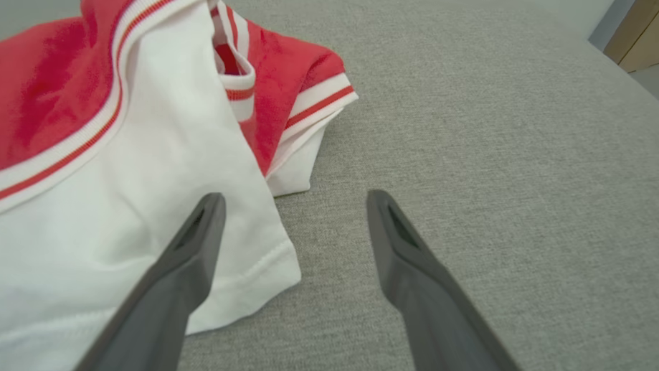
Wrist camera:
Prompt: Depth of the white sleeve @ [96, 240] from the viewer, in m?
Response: 0.117 m or so.

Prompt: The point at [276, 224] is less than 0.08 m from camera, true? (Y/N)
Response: N

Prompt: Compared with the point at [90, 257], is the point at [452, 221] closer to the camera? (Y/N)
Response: N

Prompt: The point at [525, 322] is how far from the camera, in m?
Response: I'd estimate 0.159 m.

